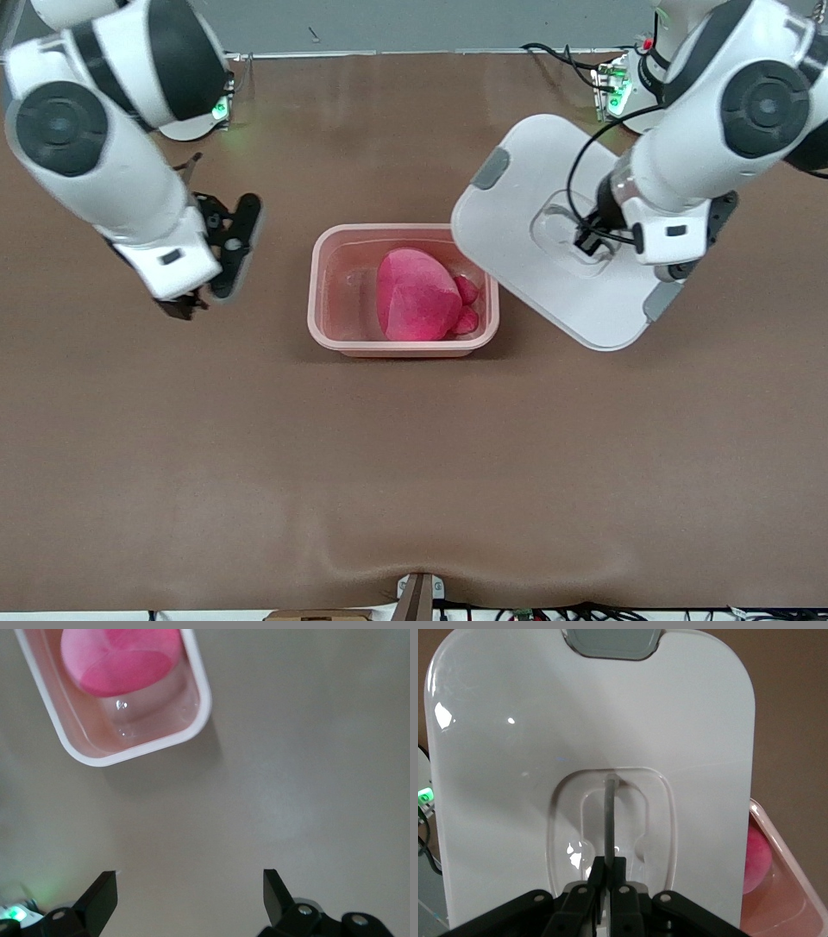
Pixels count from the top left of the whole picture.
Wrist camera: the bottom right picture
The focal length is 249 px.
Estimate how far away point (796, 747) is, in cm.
44.4
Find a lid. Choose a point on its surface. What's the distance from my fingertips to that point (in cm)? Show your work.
Where the fingertips would meet: at (609, 879), depth: about 16.4 cm
Lid: at (590, 726), depth: about 17.2 cm
Ahead = object depth - fingertip depth = 17.2 - 16.4 = 0.8 cm
Right of the fingertips: about -1.3 cm
Down from the fingertips: about -10.3 cm
Straight-line distance = sqrt(ahead^2 + right^2 + down^2) = sqrt(0.8^2 + (-1.3)^2 + (-10.3)^2) = 10.4 cm
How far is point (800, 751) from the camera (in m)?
0.45
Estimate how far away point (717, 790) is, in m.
0.20
